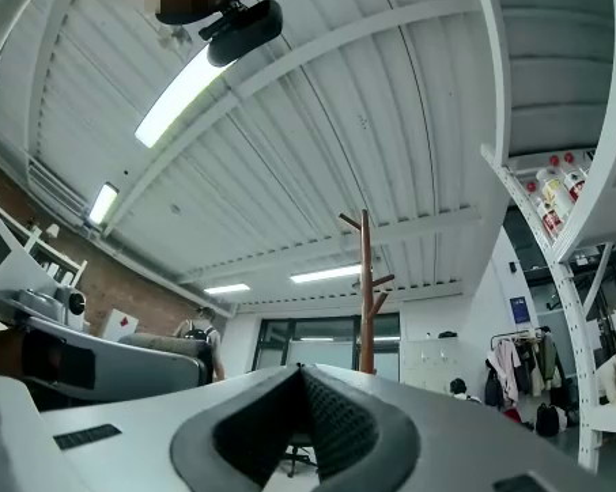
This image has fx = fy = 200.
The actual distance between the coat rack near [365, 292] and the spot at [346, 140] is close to 1.62 m.
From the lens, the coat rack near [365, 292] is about 0.56 m away.
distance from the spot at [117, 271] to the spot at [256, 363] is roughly 3.78 m
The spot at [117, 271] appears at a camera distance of 3.32 m.
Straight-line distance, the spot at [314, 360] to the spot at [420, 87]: 4.70 m.
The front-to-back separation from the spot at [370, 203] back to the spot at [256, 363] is 2.14 m.
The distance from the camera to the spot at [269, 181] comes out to 2.19 m.
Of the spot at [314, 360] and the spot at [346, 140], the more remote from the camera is the spot at [314, 360].
